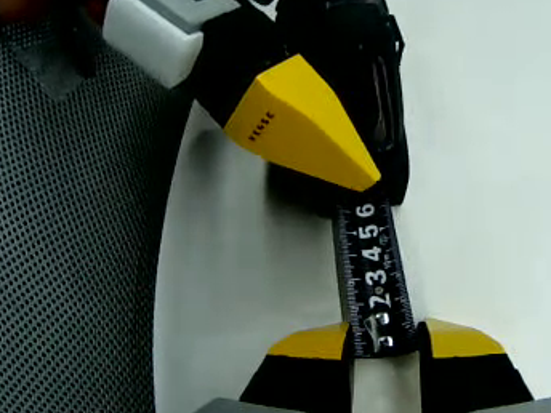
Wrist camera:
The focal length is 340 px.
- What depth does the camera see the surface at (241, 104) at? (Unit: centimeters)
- Around 10 cm.
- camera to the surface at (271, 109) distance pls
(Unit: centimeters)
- 10 cm.
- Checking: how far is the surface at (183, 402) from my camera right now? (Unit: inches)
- Roughly 6 in from the viewpoint.
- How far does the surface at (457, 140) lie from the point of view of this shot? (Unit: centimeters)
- 15 cm or so.
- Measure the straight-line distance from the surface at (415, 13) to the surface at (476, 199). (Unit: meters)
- About 0.16 m apart.
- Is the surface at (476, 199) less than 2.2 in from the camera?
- No
